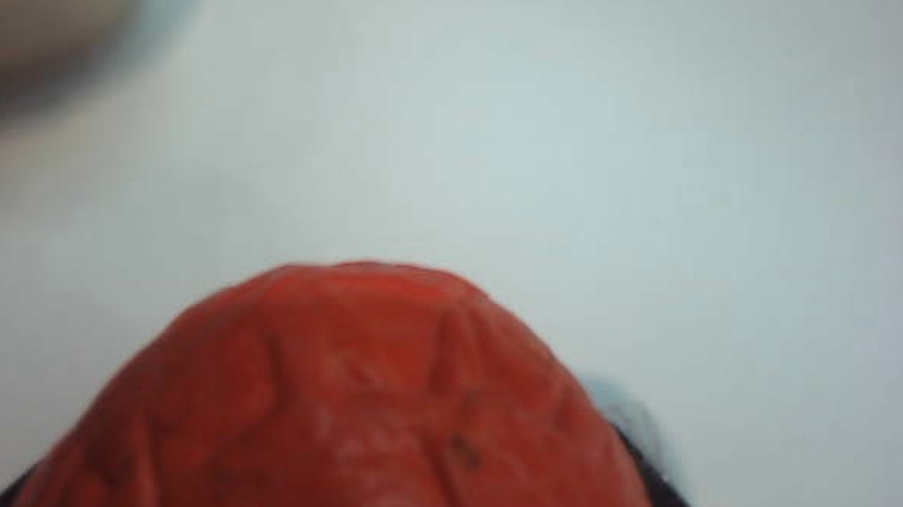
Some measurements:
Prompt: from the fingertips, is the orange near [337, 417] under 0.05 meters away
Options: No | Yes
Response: Yes

